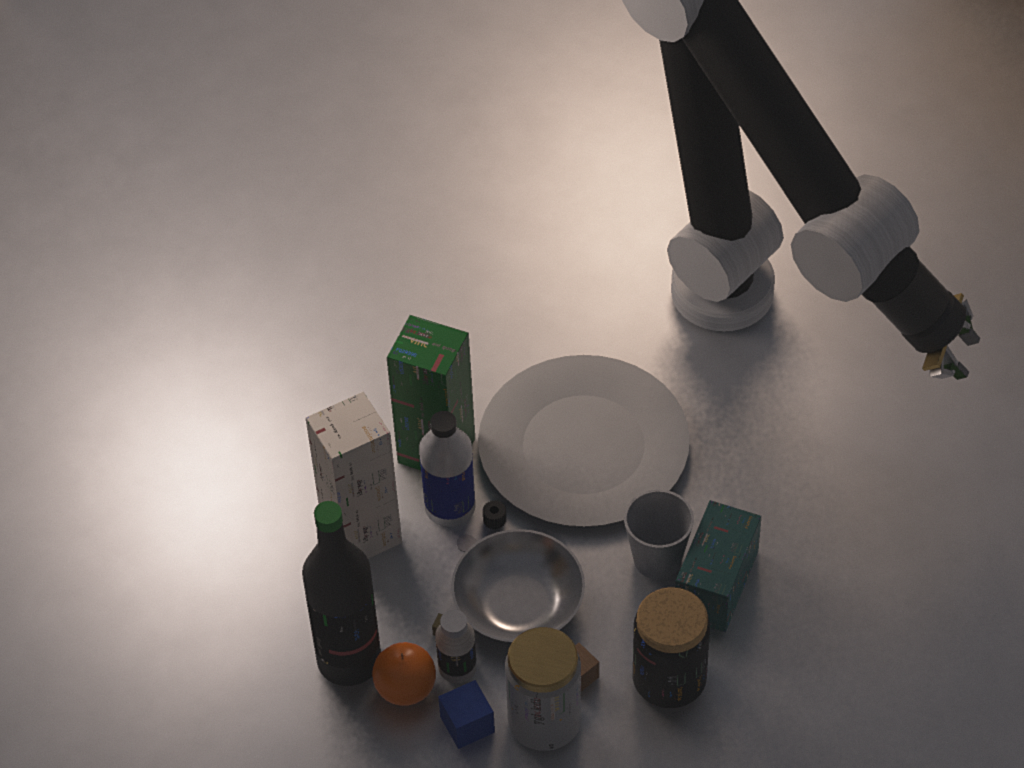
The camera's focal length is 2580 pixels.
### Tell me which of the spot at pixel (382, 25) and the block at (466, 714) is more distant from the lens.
The spot at pixel (382, 25) sits farther back.

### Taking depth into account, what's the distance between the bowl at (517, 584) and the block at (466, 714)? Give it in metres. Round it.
They're about 0.2 meters apart.

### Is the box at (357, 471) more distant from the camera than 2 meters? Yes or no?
yes

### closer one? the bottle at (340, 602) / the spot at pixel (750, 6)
The closer one is the bottle at (340, 602).

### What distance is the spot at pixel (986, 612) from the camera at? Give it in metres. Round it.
The camera is 3.0 meters from the spot at pixel (986, 612).

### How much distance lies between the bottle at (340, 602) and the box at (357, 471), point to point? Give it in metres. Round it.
That's roughly 0.2 meters.

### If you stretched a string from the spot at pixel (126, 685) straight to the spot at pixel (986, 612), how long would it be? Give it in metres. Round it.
I'd say 1.0 meters.

